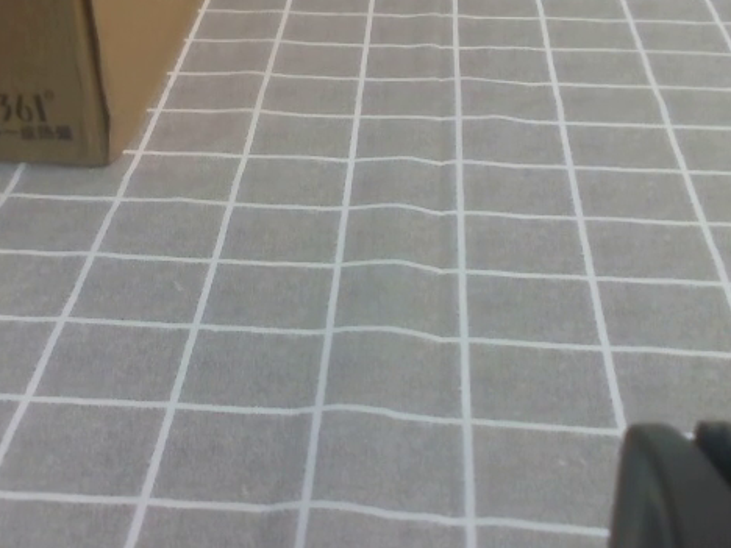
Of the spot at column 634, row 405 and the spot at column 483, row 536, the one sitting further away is the spot at column 634, row 405.
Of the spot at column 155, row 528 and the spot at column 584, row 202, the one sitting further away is the spot at column 584, row 202.
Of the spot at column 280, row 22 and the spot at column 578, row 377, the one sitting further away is the spot at column 280, row 22.
